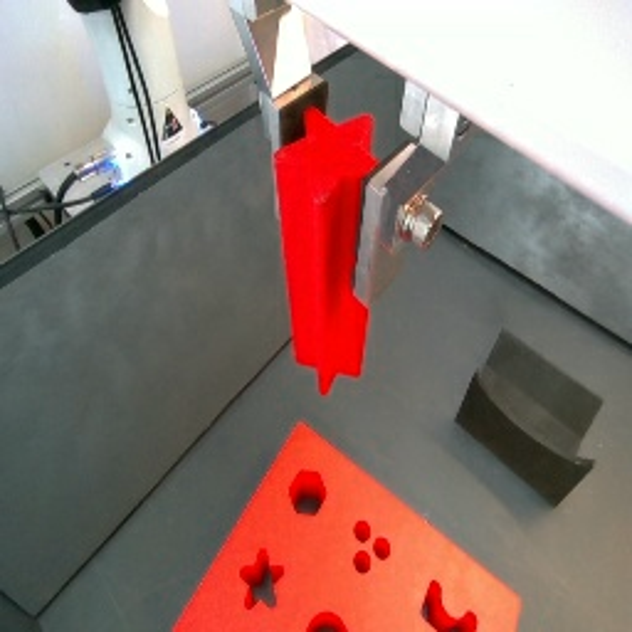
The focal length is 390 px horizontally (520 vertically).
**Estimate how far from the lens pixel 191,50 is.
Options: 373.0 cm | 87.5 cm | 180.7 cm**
87.5 cm

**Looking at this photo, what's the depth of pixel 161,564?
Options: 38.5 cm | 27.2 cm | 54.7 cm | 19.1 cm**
38.5 cm

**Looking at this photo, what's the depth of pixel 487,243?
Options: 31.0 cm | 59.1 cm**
59.1 cm

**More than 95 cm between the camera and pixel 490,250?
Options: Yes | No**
No

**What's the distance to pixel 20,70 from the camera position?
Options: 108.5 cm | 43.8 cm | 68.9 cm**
68.9 cm

